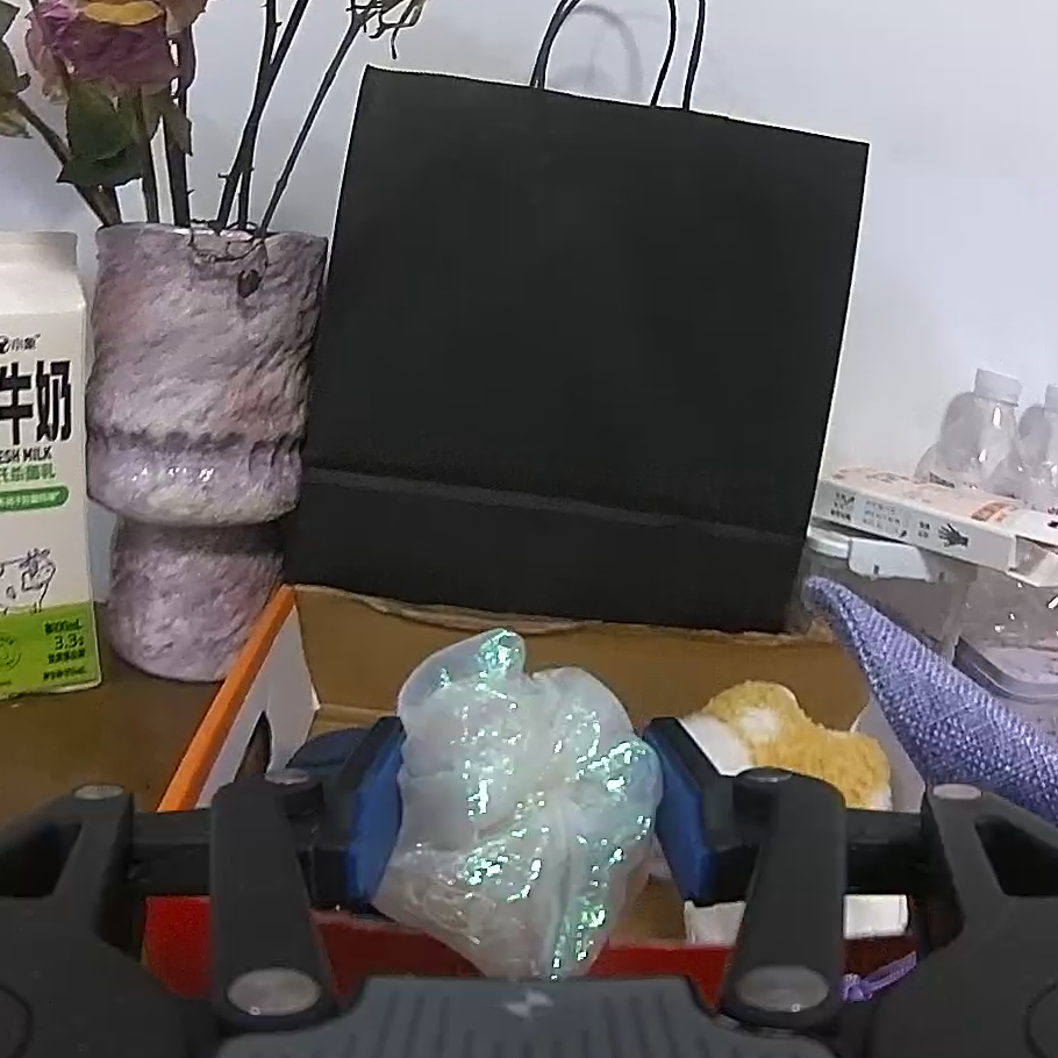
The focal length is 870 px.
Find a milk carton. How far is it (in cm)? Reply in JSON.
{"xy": [14, 293], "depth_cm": 34.6}
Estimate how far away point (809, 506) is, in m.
0.420
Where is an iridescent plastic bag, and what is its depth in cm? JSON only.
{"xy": [531, 792], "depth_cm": 13.0}
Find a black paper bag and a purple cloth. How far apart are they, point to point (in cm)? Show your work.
Black paper bag: at (583, 314), depth ≈ 40.0 cm
Purple cloth: at (957, 734), depth ≈ 16.9 cm
Difference across the image ≈ 16.0 cm
Depth difference = 40.0 - 16.9 = 23.1 cm
Total distance = sqrt(difference across the image^2 + depth difference^2) = sqrt(16.0^2 + 23.1^2) = 28.1 cm
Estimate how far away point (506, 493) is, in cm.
42.1
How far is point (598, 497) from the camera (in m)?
0.421
